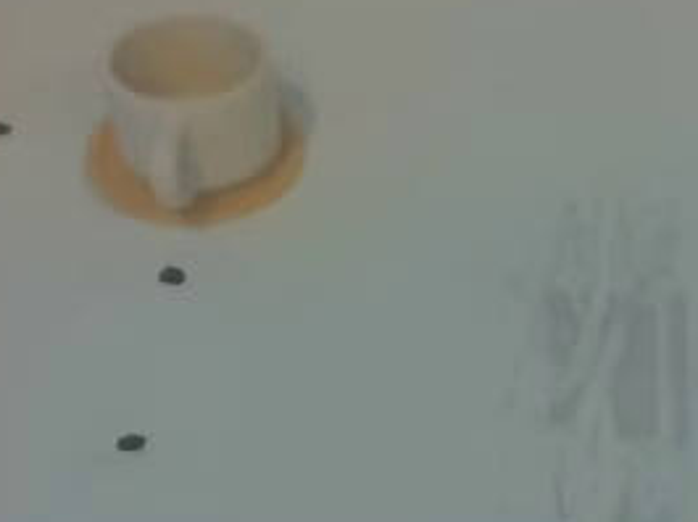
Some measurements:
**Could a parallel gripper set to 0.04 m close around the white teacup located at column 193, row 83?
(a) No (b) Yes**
a

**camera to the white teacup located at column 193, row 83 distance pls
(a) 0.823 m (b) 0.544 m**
b

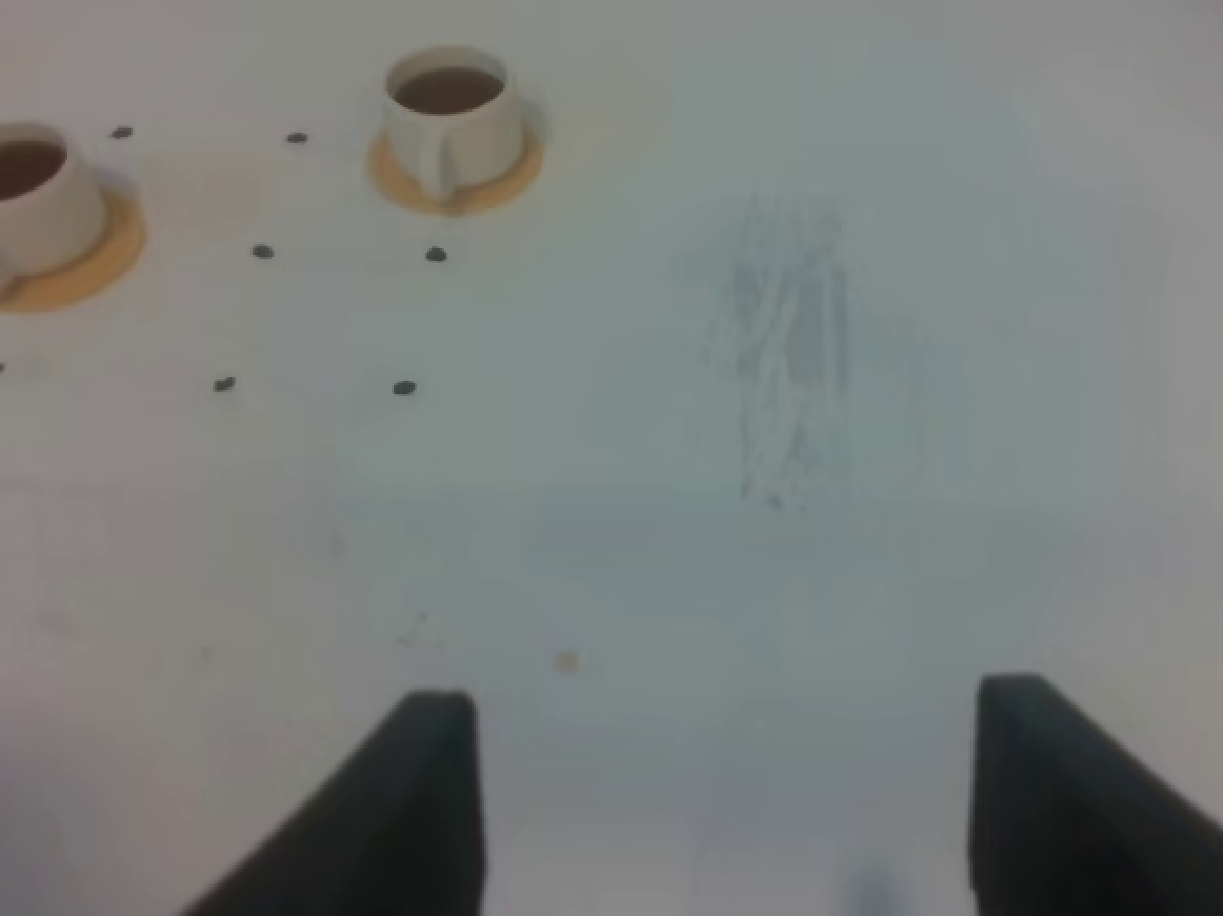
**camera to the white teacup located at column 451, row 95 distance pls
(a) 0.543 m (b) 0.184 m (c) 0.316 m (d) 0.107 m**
a

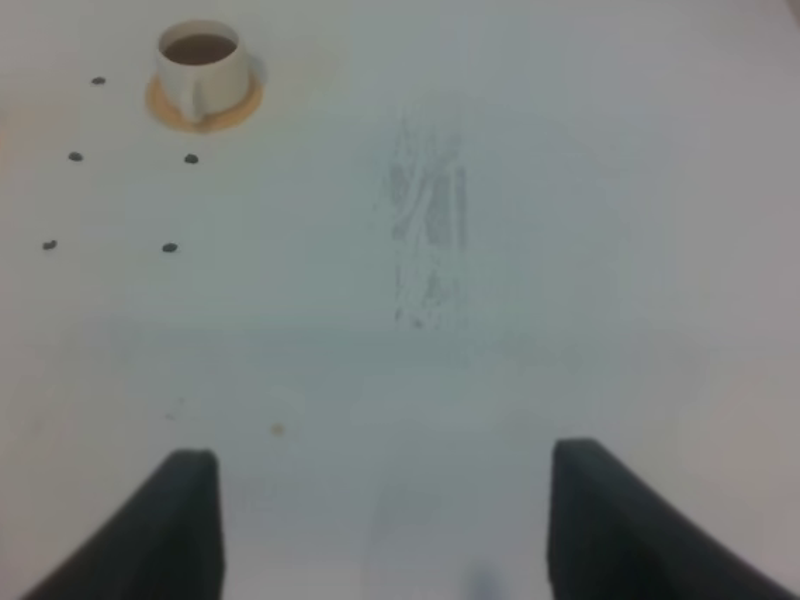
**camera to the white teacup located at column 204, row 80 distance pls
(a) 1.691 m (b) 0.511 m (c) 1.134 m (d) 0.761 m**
b

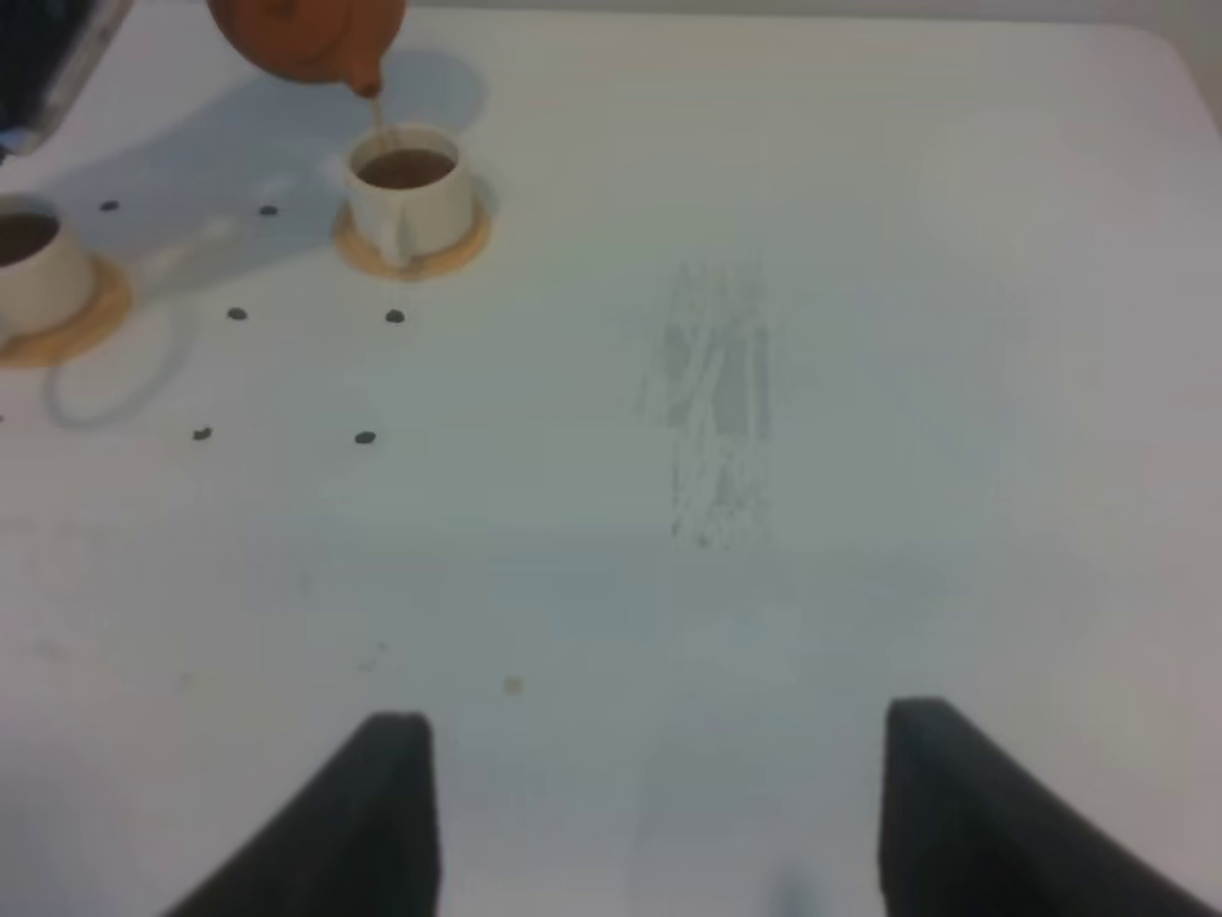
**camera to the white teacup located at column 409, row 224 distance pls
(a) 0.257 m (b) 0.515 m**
b

